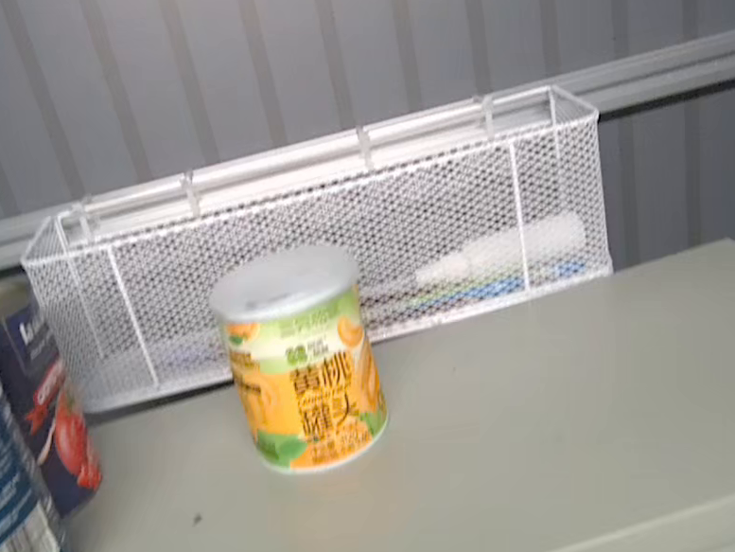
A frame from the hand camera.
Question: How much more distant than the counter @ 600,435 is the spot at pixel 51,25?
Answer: The gap is 0.185 metres.

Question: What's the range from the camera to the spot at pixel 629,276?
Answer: 0.436 metres.

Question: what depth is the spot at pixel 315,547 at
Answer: Roughly 0.260 metres.

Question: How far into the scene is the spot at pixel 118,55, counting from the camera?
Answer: About 0.487 metres.

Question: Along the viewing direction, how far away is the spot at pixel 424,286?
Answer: Estimated at 0.437 metres.

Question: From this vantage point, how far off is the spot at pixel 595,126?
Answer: It's 0.432 metres away.

